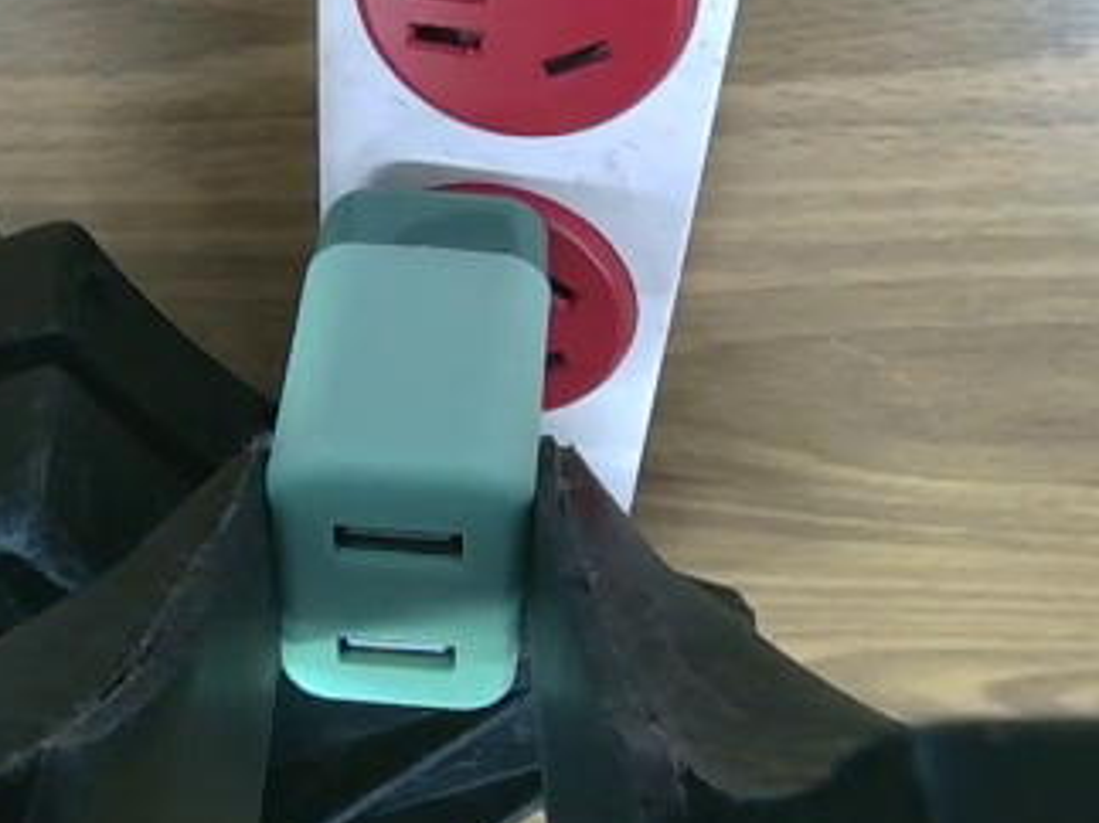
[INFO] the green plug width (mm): 25
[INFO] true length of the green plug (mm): 56
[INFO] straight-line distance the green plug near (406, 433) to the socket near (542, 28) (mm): 46
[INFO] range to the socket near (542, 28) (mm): 142
